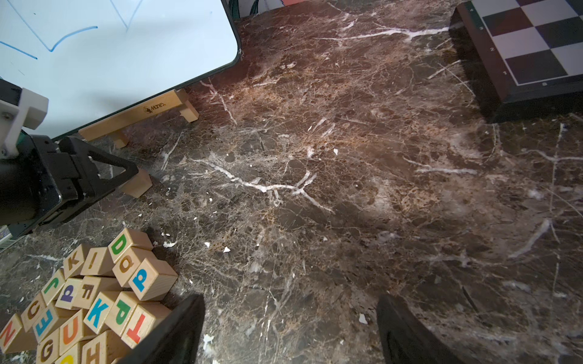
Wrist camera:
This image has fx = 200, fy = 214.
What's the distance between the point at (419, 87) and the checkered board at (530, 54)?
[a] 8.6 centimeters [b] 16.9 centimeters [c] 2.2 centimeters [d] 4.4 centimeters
[a]
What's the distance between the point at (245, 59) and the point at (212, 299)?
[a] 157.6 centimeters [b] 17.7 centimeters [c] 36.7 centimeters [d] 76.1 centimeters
[c]
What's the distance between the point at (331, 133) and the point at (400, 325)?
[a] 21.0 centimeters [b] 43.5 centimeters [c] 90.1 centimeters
[a]
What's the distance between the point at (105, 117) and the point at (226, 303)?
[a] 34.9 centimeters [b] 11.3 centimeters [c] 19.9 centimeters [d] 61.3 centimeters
[a]
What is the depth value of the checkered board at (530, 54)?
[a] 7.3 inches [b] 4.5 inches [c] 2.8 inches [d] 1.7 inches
[a]
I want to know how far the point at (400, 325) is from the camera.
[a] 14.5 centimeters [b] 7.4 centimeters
[b]
